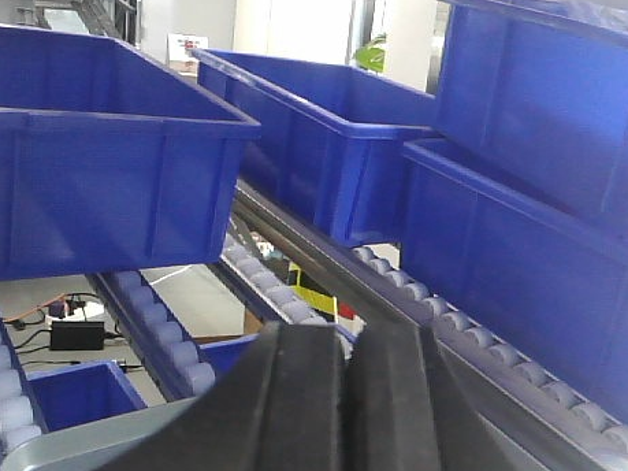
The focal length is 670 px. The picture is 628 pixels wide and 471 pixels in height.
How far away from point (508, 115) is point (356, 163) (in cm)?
19.2

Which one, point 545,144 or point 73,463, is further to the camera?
point 545,144

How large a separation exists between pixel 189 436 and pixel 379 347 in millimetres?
37

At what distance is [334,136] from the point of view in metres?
0.834

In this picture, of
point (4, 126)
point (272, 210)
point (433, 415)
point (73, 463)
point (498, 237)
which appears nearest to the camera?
point (433, 415)

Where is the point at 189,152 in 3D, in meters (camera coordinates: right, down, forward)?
(-0.126, -0.084, 0.690)

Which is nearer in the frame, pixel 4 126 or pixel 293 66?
pixel 4 126

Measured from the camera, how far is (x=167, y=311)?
715mm

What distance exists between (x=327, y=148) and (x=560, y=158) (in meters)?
0.282

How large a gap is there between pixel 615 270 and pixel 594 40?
0.722 ft

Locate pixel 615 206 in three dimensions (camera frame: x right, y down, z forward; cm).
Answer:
(29.4, -2.9, 66.0)

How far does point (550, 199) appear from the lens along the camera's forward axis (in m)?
0.734

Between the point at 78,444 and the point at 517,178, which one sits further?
the point at 517,178

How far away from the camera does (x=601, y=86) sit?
644mm

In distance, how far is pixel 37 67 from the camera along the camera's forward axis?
1.065 metres

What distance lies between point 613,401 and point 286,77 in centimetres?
80.8

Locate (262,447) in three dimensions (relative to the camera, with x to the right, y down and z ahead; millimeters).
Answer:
(-6, 25, 82)

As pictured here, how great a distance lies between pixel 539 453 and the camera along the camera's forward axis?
2.077ft

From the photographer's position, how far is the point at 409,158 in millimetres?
857

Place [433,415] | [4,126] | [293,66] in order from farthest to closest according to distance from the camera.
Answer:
[293,66] → [4,126] → [433,415]

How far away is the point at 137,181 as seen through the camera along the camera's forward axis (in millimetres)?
682

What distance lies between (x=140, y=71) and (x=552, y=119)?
607 millimetres

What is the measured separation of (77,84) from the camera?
3.585ft
